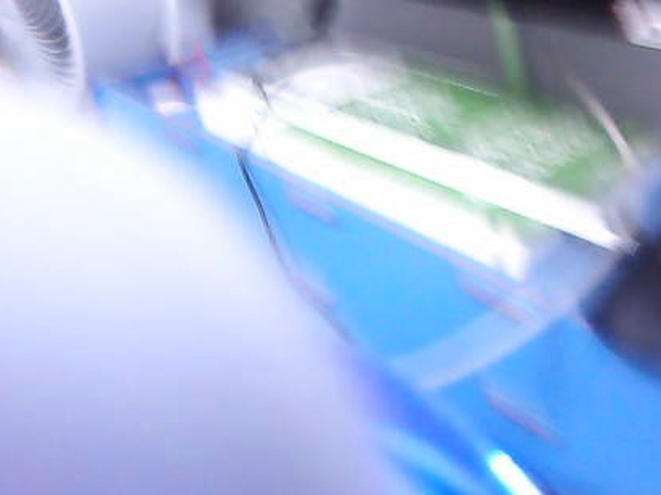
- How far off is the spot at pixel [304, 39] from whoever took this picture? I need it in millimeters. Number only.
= 639
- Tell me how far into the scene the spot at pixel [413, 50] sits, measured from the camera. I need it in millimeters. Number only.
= 582
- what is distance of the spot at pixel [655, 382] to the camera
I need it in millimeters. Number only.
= 316
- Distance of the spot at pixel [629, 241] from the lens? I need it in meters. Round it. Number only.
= 0.35
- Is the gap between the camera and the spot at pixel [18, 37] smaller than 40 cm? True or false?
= False.
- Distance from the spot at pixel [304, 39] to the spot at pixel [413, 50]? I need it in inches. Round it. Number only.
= 4
